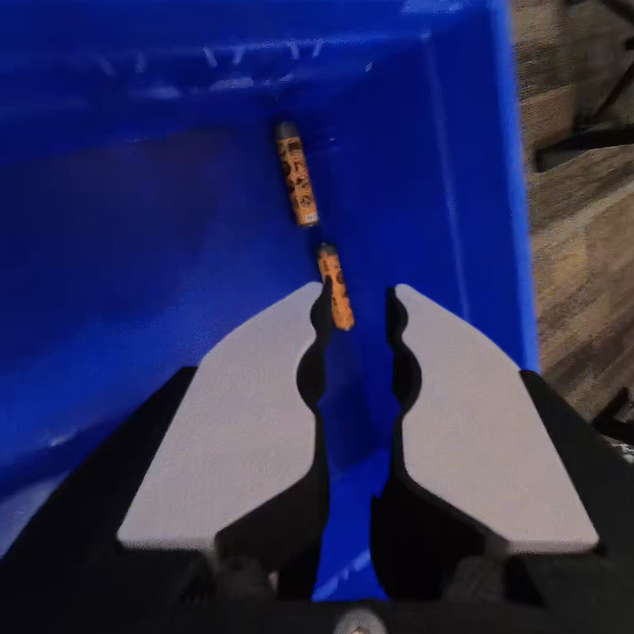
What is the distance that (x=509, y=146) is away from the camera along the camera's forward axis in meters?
0.133

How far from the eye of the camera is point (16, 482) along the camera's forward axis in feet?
0.572

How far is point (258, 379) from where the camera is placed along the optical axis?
93 millimetres

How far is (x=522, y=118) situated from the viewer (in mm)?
1401

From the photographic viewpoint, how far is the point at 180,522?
0.219 feet

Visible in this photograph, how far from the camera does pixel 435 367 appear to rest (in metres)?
0.093

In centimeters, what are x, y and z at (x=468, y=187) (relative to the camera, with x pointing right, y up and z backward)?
(5.2, 4.3, -14.9)

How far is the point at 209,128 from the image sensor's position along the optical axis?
0.612 feet

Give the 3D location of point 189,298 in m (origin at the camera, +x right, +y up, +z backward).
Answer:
(-0.050, 0.007, -0.194)

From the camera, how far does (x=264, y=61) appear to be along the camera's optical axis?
12.4cm

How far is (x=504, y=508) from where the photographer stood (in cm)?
6.5

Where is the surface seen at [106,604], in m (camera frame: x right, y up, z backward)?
(-0.025, -0.035, -0.058)

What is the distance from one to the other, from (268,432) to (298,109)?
5.91 inches
